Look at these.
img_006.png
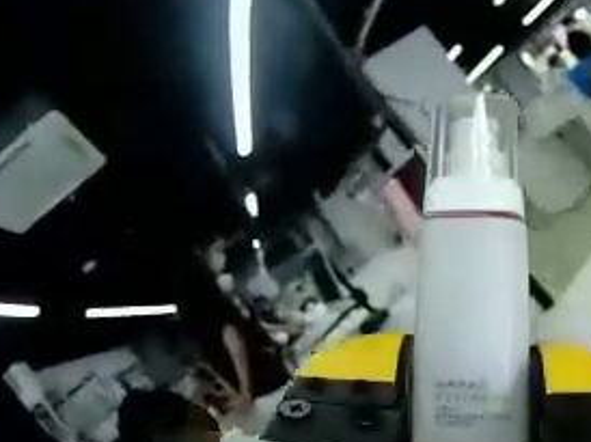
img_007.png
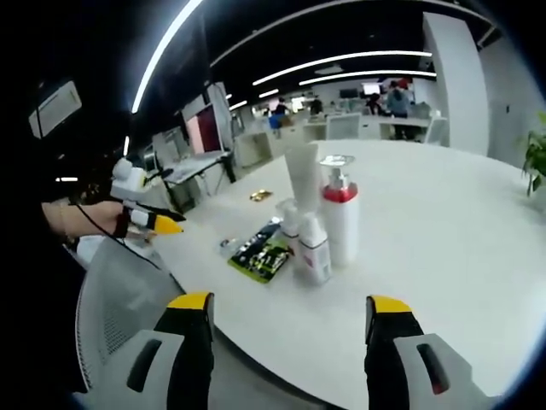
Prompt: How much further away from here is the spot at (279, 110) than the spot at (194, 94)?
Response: The spot at (279, 110) is 3.44m farther back.

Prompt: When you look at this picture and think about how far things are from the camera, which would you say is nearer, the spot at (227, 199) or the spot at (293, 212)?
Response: The spot at (293, 212) is nearer the lens.

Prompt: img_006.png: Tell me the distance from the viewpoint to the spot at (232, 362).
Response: 1.85m, roughly.

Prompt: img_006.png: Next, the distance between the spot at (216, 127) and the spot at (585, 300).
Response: The distance is about 3.94m.

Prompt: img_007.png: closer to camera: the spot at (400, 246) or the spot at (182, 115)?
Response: That would be the spot at (400, 246).

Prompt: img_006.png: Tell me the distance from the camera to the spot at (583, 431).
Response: Roughly 0.07m from the viewpoint.

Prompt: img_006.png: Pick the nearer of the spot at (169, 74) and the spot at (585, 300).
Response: The spot at (585, 300) is closer.

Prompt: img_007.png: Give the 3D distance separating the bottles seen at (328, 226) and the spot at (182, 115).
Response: They're about 5.01m apart.

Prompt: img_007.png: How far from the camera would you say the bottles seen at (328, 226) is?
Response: Roughly 0.23m.

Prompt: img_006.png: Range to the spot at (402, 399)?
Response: The depth is 0.09m.

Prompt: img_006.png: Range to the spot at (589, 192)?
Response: About 3.32m.

